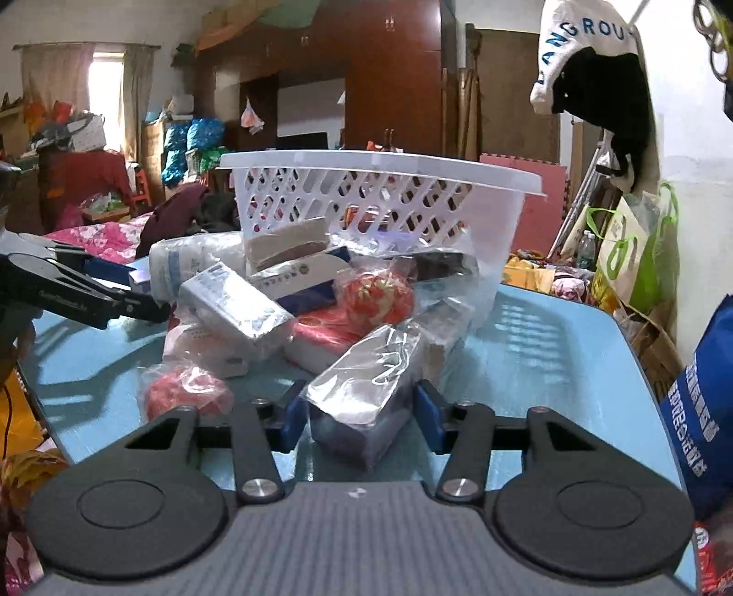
nearer item, the basket located at 380,183 vs the foil-wrapped box located at 367,389:
foil-wrapped box
extra camera distance the spot at pixel 122,191 compared to the spot at pixel 505,58 (cm):
40.0
the spot at pixel 574,375 observed depth (cm):
21.1
farther from viewpoint the spot at pixel 293,254 vs the spot at pixel 499,50:
spot at pixel 499,50
the spot at pixel 605,497 distance to camera (cm):
4.4
d(the basket located at 380,183, the foil-wrapped box located at 367,389) (cm):
15.8
